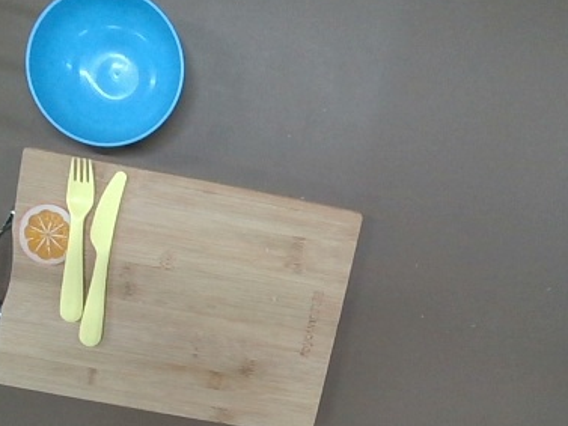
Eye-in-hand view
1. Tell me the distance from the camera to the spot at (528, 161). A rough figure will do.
0.61 m
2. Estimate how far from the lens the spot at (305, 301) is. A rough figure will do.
0.58 m
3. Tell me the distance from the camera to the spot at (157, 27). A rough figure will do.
0.52 m
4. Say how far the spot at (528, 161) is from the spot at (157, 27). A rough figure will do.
0.38 m
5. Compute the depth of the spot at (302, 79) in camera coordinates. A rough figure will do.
0.57 m
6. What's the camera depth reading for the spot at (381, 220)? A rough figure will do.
0.60 m
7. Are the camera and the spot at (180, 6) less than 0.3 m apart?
no
